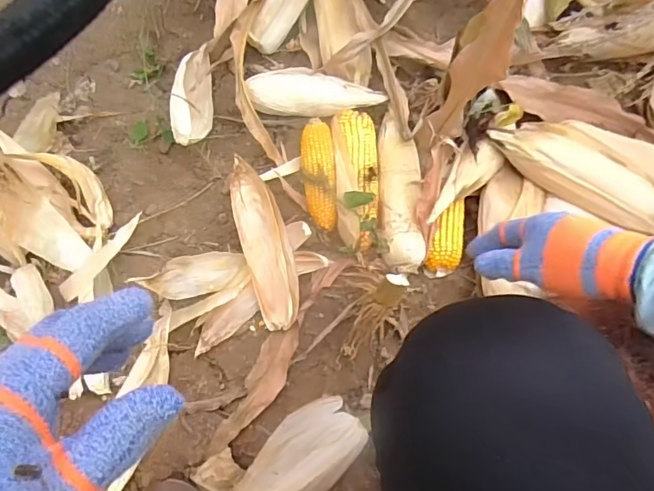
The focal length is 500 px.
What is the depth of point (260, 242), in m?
0.64
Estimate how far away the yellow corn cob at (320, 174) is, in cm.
73.2
